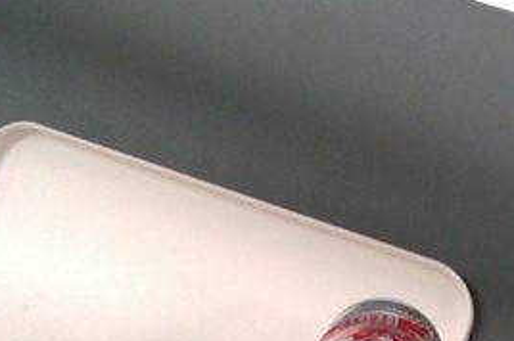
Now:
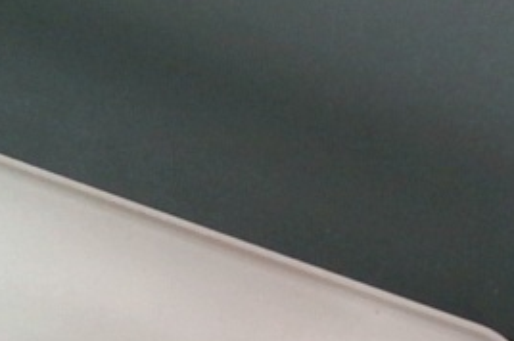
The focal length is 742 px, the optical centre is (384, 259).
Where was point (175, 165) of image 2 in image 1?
[246, 165]
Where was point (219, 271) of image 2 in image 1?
[275, 231]
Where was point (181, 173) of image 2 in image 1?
[250, 170]
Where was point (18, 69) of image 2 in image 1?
[141, 103]
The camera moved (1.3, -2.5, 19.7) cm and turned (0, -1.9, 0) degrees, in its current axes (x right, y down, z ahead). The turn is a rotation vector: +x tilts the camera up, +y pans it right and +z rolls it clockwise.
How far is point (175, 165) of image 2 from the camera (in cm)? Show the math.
Match in image 1: (246, 165)
Lens distortion: small
Corrected for the turn = (246, 165) rotated by (0, 1.9, 0) degrees = (271, 166)
Shift in x = 271 - 175 = 96 px
Pixels from centre = 271 - 384 = -113 px
Depth = (focal length · move right - pixels from centre · move ahead) / shift = (742 · 1.3 - (-113) · 19.7) / 96 = (964.6 - (-2226.1)) / 96 = 3190.7 / 96 = 33.2 cm
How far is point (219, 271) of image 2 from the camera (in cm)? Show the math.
Match in image 1: (275, 231)
Lens distortion: small
Corrected for the turn = (275, 231) rotated by (0, 1.9, 0) degrees = (300, 231)
Shift in x = 300 - 219 = 81 px
Pixels from centre = 300 - 384 = -84 px
Depth = (focal length · move right - pixels from centre · move ahead) / shift = (742 · 1.3 - (-84) · 19.7) / 81 = (964.6 - (-1654.8)) / 81 = 2619.4 / 81 = 32.3 cm
